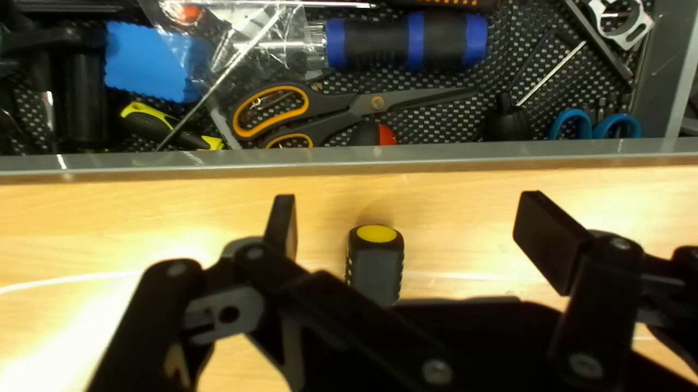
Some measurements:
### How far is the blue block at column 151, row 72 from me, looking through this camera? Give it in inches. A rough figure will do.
about 14in

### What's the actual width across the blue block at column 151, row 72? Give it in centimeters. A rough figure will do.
about 5cm

